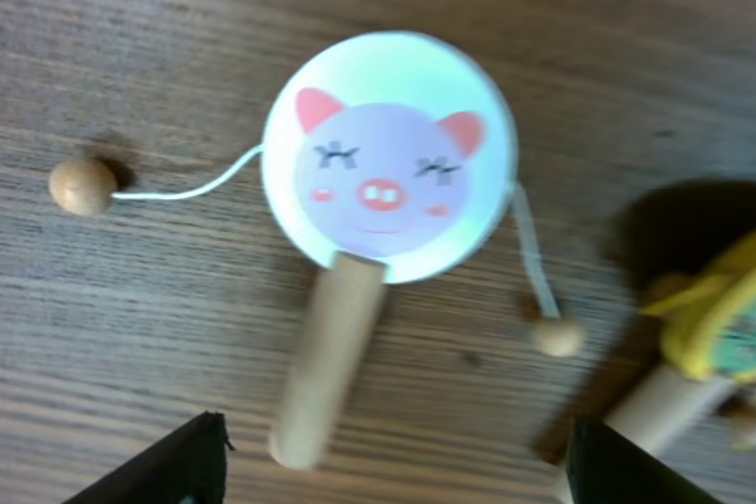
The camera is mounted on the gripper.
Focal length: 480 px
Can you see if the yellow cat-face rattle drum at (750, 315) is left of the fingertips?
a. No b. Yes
a
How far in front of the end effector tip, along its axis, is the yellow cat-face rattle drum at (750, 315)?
0.8 inches
